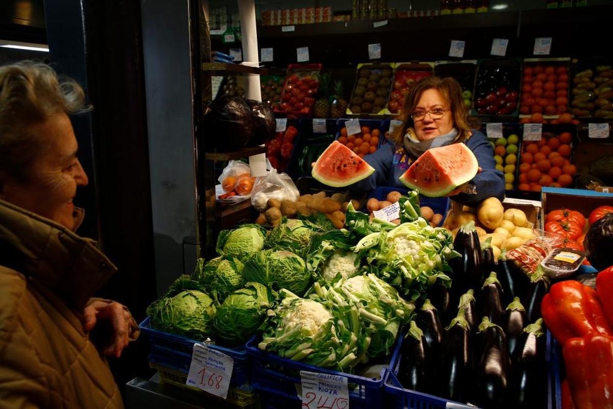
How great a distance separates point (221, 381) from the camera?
5.07 feet

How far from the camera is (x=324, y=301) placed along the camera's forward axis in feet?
5.11

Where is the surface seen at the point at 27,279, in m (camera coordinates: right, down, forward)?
(-0.61, 0.16, 0.98)

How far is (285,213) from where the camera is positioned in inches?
110

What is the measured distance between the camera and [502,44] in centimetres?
530

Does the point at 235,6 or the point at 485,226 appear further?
the point at 235,6

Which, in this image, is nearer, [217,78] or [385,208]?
[385,208]

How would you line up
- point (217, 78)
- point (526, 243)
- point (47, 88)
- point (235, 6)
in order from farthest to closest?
point (235, 6) → point (217, 78) → point (526, 243) → point (47, 88)

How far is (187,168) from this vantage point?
225 cm

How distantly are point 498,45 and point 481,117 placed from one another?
0.88m

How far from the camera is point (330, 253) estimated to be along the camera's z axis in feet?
6.15

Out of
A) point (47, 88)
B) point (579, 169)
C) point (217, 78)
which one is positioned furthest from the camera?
point (217, 78)

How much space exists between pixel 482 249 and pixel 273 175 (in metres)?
1.64

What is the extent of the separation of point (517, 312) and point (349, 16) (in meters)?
6.18

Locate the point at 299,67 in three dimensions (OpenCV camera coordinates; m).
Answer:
(-0.10, -1.92, 6.28)

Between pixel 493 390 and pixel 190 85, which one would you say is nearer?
pixel 493 390

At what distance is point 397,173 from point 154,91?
1802 mm

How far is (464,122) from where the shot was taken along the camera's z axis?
3.14m

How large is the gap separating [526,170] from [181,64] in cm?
392

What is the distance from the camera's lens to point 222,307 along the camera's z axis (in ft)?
5.29

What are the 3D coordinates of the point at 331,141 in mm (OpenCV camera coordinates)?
(304, -758, 5359)

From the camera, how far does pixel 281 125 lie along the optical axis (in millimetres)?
5742

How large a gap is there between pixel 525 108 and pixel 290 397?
15.8 feet
